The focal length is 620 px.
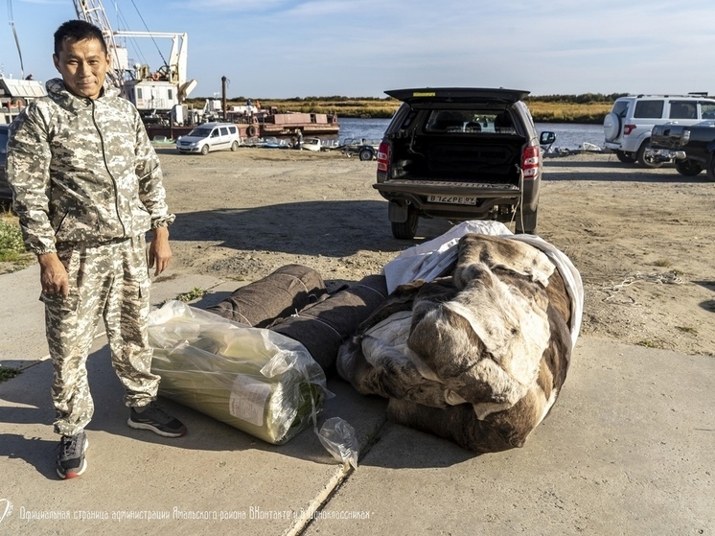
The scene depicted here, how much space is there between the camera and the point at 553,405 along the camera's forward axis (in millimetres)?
3611

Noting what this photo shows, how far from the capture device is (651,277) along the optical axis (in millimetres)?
6633

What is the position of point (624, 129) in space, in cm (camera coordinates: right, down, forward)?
(781, -404, 1819)

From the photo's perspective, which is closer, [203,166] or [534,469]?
[534,469]

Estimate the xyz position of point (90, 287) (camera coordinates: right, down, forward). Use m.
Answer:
(-1.24, 0.09, 2.88)

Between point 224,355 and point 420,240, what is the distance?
19.1 ft

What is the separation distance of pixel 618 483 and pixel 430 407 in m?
0.96

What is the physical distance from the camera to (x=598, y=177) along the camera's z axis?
54.0ft

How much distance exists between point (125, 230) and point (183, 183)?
1342 cm

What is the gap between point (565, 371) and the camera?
351 centimetres

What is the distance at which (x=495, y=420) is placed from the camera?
3008 millimetres

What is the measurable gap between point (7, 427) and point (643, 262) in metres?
6.75

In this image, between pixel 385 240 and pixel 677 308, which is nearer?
pixel 677 308

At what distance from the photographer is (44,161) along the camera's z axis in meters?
2.68

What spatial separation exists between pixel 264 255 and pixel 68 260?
4811 millimetres

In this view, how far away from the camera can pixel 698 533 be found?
2635 millimetres

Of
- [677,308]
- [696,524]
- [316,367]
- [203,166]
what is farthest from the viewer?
[203,166]

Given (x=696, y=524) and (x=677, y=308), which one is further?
(x=677, y=308)

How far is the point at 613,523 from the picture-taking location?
8.84ft

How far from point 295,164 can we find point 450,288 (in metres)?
19.0

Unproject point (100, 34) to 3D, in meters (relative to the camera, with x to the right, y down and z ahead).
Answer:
(-1.17, -1.06, 2.84)

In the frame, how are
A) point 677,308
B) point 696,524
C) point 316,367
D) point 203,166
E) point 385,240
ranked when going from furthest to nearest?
point 203,166 > point 385,240 > point 677,308 > point 316,367 > point 696,524

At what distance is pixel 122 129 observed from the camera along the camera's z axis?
291cm
